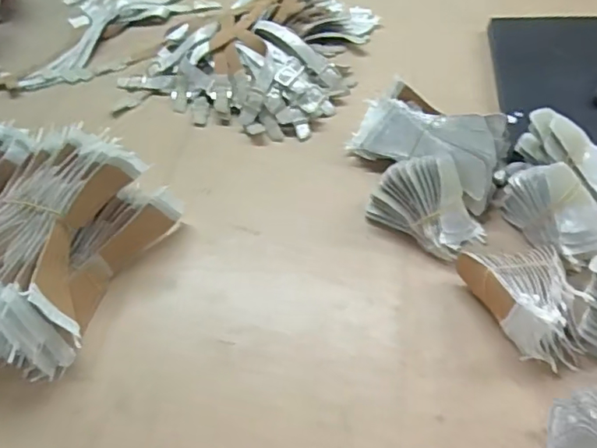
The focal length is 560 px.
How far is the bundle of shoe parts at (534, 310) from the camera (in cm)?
52.1
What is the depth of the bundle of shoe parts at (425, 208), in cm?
59.7
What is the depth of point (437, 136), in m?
0.630
